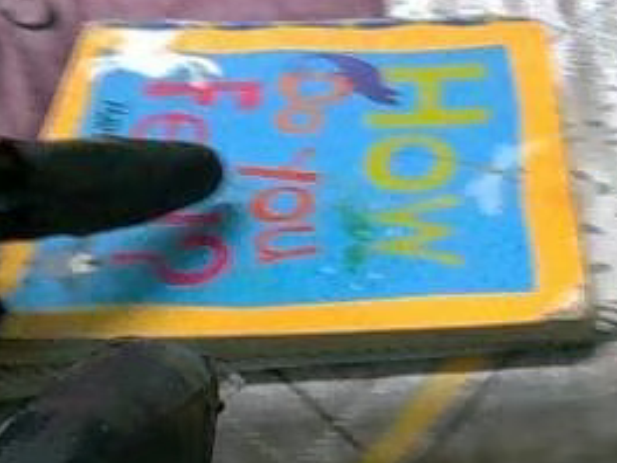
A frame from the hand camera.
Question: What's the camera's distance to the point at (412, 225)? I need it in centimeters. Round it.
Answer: 32 cm.

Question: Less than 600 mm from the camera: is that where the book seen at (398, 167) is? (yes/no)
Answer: Yes.

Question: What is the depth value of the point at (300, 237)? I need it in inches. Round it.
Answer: 12 in.

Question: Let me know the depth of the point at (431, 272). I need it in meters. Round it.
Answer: 0.30 m.

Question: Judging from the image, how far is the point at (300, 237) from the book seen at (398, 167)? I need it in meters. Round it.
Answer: 0.05 m.

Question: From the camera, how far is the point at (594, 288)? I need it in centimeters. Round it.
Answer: 30 cm.

